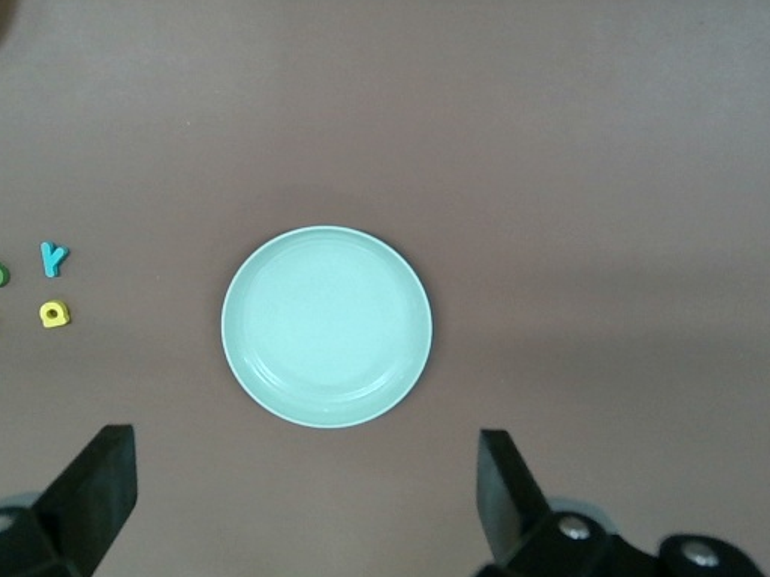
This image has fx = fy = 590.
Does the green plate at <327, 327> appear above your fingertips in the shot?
Yes.
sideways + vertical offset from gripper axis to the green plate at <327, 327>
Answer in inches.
The gripper should go 0.3 in left and 3.2 in down.
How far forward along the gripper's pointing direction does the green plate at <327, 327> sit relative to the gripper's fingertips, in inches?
About 15.6 in along the axis.
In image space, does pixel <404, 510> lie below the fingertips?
Yes.
